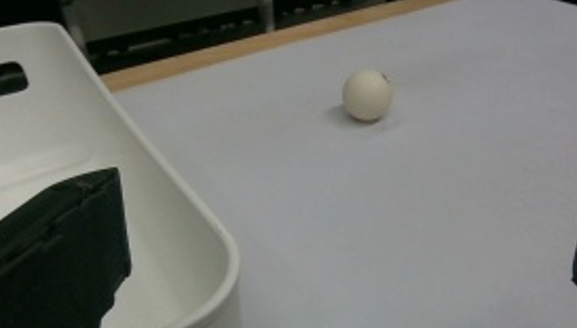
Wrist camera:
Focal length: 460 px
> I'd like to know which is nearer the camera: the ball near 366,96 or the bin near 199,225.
the bin
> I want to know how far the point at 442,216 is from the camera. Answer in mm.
approx. 277 millimeters
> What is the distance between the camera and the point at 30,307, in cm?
approx. 6.4 centimeters
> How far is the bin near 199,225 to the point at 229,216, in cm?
approx. 13.9 centimeters
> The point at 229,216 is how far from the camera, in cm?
approx. 28.5 centimeters
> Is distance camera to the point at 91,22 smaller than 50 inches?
no
